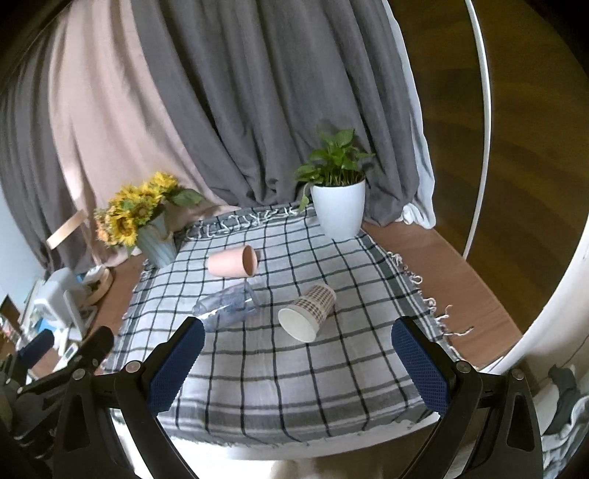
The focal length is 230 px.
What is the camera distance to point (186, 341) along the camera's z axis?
0.284 ft

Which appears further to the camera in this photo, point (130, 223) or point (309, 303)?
point (130, 223)

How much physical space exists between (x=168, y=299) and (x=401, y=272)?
552mm

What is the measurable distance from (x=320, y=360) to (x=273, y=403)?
103 mm

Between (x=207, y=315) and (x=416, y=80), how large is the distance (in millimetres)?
766

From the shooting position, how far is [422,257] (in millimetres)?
480

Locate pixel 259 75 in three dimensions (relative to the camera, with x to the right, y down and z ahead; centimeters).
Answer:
(-9.3, -43.3, 42.3)

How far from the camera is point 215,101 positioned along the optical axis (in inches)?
18.62

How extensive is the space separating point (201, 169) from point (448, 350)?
31.55 inches

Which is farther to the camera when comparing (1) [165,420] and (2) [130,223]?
(2) [130,223]

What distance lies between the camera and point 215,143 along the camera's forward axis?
1.774ft

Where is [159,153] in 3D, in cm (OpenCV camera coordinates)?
(-41.7, -30.0, 54.5)

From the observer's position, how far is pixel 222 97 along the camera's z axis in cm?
47.0

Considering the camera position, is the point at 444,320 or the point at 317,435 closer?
the point at 317,435

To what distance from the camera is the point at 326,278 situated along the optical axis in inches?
18.87

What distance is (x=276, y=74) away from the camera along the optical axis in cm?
44.9

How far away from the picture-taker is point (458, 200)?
16.83 inches

